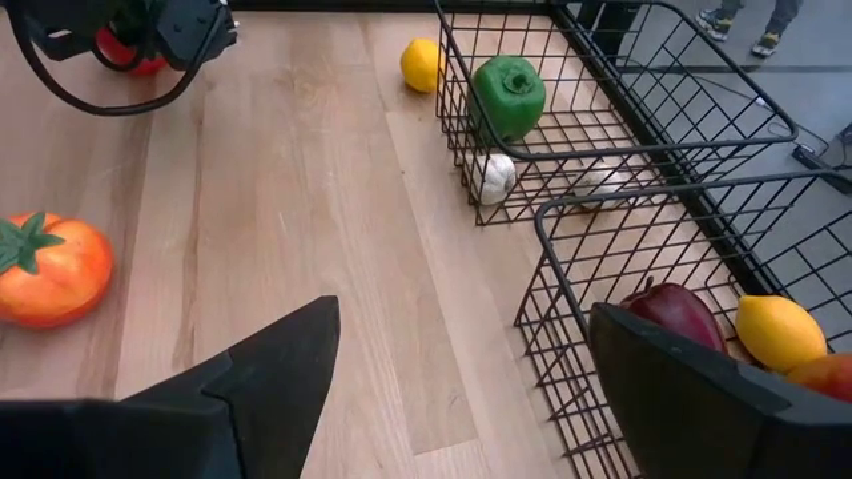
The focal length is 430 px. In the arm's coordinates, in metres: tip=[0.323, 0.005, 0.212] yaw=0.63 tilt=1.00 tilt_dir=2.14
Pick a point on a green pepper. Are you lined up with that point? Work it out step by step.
Green pepper: at (507, 81)
Spot straight below the gripper: (414, 467)
Gap right in the picture ≈ 0.082 m
Gap up in the picture ≈ 0.333 m
Picture right, in the arm's axes = (cos(yaw), sin(yaw)) = (cos(0.63), sin(0.63)) = (0.808, 0.589)
Picture up, in the arm's axes = (-sin(yaw), cos(yaw)) = (-0.589, 0.808)
Move = gap right * picture right + gap up * picture up = 0.082 * (0.808, 0.589) + 0.333 * (-0.589, 0.808) = (-0.130, 0.317) m
Target = tip + move = (0.323, 0.005) + (-0.130, 0.317) = (0.193, 0.322) m
Distance to move = sqrt((-0.130)^2 + 0.317^2) = 0.343 m
Lined up (within 0.02 m)? 0.343 >= 0.02, so no
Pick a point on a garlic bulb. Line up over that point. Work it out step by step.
Garlic bulb: at (501, 177)
Spot straight below the gripper: (414, 467)
Gap right in the picture ≈ 0.074 m
Gap up in the picture ≈ 0.238 m
Picture right, in the arm's axes = (cos(yaw), sin(yaw)) = (cos(0.63), sin(0.63)) = (0.808, 0.589)
Picture up, in the arm's axes = (-sin(yaw), cos(yaw)) = (-0.589, 0.808)
Move = gap right * picture right + gap up * picture up = 0.074 * (0.808, 0.589) + 0.238 * (-0.589, 0.808) = (-0.080, 0.236) m
Target = tip + move = (0.323, 0.005) + (-0.080, 0.236) = (0.243, 0.241) m
Distance to move = sqrt((-0.080)^2 + 0.236^2) = 0.249 m
Lined up before moving (within 0.02 m)? 0.249 >= 0.02, so no
